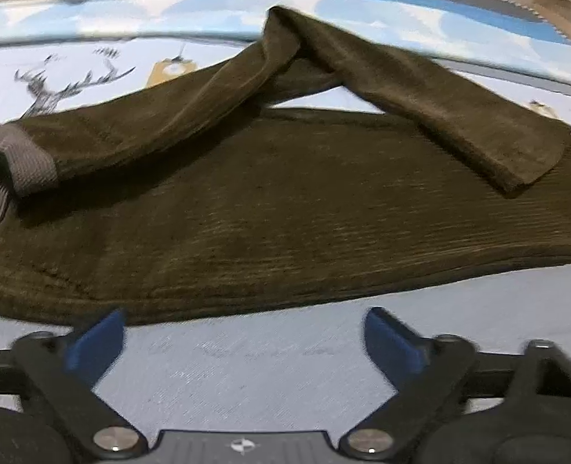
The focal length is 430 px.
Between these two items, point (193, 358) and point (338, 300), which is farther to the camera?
point (338, 300)

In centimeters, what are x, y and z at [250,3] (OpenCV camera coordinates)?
(-6.3, -45.6, 78.0)

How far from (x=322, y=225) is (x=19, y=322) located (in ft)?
0.834

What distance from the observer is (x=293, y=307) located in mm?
312

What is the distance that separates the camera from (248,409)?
0.823ft

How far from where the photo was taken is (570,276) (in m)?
0.362

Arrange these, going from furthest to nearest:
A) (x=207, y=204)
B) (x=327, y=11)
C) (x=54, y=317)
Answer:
(x=327, y=11) → (x=207, y=204) → (x=54, y=317)

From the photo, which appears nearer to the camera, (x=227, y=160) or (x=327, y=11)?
(x=227, y=160)

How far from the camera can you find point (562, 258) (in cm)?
36.9

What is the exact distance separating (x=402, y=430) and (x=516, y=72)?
89.4 cm

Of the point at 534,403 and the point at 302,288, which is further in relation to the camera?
the point at 302,288

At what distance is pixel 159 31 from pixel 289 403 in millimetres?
612

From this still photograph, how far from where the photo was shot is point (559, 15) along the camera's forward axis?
1197 millimetres

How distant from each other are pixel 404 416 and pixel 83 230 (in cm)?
31.7

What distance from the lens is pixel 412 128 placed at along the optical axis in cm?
50.5

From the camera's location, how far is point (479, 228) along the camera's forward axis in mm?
390

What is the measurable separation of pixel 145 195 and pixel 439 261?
0.851ft

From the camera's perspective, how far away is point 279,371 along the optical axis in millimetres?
272

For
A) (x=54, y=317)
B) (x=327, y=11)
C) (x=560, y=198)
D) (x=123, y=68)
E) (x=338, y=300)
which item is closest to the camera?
(x=54, y=317)

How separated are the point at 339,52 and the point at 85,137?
15.02 inches

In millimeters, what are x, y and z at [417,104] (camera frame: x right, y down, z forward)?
(175, -164, 530)

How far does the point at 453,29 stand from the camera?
85.1 centimetres

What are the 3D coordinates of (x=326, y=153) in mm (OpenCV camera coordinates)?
(44, -81, 447)
